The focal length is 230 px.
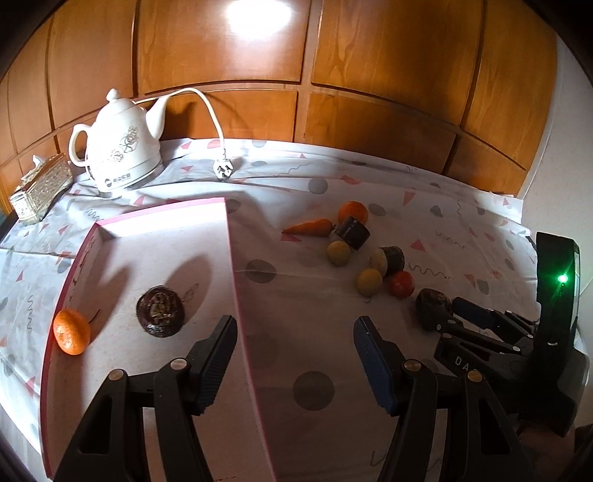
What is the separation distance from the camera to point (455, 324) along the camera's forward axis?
0.453 ft

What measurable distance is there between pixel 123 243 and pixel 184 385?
0.798 ft

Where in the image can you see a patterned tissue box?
(40, 189)

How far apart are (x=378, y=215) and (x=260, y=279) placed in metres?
0.21

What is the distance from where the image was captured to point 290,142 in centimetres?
41.9

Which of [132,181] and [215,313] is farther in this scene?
[132,181]

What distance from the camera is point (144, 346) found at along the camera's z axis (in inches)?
5.77

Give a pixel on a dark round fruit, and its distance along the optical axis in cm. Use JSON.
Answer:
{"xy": [159, 309], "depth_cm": 14.9}

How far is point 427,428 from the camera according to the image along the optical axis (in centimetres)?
4.1

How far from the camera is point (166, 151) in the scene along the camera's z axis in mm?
396

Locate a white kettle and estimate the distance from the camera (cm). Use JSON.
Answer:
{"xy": [118, 154], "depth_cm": 26.4}

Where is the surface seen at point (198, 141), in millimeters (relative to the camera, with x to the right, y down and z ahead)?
(-196, -237, 392)

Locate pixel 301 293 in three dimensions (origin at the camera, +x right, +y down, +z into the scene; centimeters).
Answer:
(0.6, 3.3, 20.7)

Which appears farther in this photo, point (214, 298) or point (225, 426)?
point (214, 298)

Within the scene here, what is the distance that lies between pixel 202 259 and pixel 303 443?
18.9cm

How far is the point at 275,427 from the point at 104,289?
0.21 m

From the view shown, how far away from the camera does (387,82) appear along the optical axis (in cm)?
33.1

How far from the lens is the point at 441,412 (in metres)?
0.13

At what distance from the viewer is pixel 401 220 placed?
0.32 metres

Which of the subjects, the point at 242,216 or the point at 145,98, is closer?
the point at 242,216

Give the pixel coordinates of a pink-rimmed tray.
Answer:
(230, 237)
